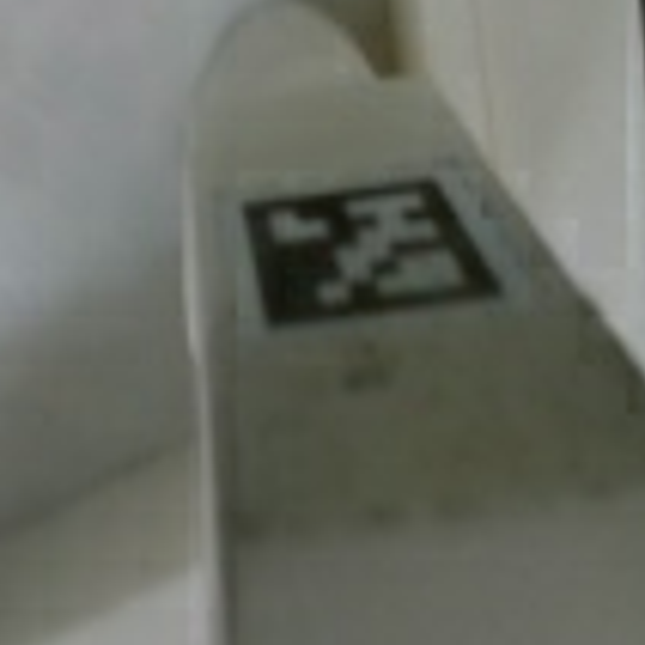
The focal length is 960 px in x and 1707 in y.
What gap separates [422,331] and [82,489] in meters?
0.09

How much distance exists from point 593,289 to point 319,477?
0.254 ft

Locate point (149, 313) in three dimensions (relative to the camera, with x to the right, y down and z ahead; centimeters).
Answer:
(-2.7, -0.1, 15.0)

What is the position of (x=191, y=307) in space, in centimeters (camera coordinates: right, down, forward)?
(-2.0, -0.1, 14.4)

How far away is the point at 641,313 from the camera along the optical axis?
0.440 ft

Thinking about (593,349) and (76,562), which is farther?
(76,562)

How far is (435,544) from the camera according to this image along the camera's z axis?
0.06 m

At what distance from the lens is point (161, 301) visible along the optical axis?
150mm

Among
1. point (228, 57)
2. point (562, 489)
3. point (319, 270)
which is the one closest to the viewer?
point (562, 489)

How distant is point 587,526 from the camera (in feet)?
0.21

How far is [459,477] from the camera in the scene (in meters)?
0.06

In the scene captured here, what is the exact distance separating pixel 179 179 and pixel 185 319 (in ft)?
0.04

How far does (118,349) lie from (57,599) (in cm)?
2.4

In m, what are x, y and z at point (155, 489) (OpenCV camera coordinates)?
(-0.026, 0.015, 0.150)

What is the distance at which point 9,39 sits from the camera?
138mm

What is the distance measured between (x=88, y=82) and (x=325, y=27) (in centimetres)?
3.6

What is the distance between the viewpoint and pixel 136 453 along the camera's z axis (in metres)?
0.15

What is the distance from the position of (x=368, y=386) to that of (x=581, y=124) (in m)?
0.07

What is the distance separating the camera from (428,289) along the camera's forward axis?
83 mm

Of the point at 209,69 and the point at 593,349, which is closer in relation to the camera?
the point at 593,349

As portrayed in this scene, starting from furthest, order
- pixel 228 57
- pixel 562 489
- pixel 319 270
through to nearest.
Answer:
pixel 228 57, pixel 319 270, pixel 562 489

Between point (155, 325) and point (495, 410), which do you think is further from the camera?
point (155, 325)

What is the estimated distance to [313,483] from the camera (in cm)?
6.4
